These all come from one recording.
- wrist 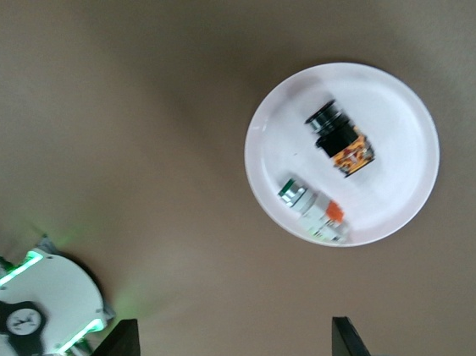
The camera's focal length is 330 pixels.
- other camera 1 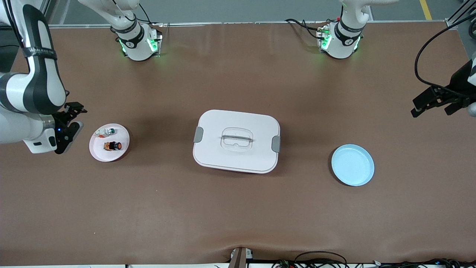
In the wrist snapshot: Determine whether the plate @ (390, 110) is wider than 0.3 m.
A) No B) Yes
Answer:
A
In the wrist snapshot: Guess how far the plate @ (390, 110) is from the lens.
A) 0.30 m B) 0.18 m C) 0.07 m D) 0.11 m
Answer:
A
